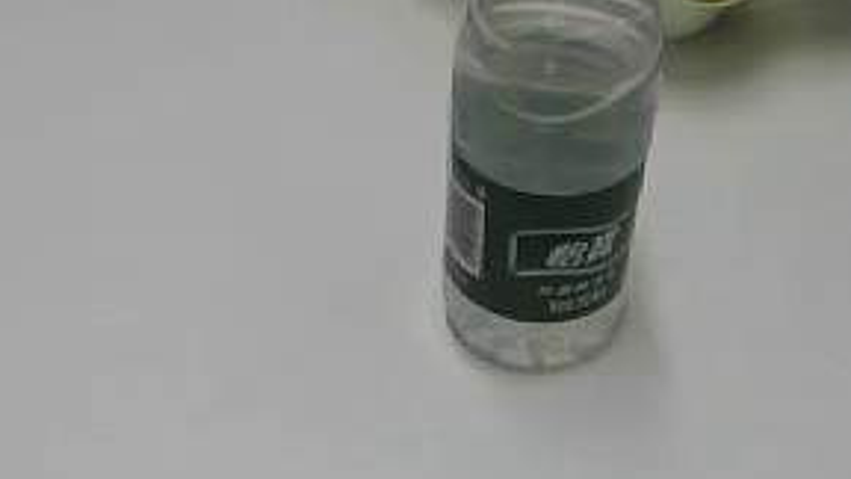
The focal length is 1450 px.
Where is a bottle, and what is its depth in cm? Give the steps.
Pixel: (559, 45)
Opposite edges: (453, 72), (656, 89)
Apparent size = √((656 - 453)² + (89 - 72)²) = 204 px
Actual size ≈ 5.5 cm
Depth = focal length × actual size / apparent size = 1450 × 5.5 / 204 = 39.1 cm
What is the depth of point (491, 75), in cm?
38.7
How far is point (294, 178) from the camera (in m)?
0.514
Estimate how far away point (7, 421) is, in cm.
43.8
